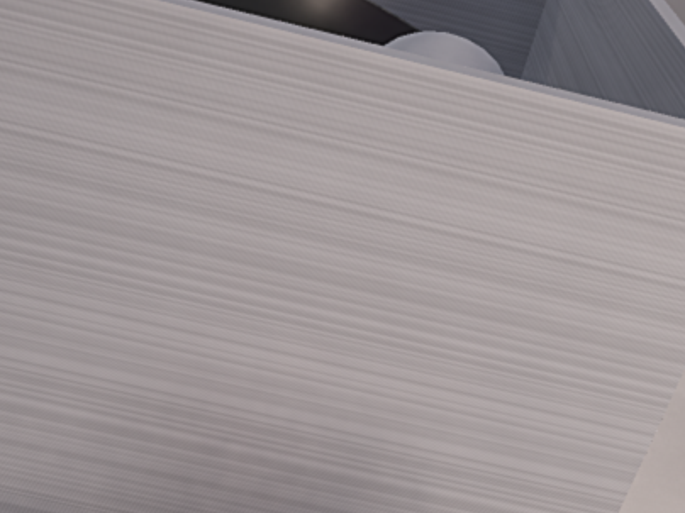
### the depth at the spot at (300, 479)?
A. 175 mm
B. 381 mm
B

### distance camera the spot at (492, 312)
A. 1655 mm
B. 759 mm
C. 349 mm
C

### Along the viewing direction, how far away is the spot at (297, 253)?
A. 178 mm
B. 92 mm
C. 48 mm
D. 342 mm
D

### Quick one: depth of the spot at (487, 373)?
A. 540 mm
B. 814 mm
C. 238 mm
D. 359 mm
D

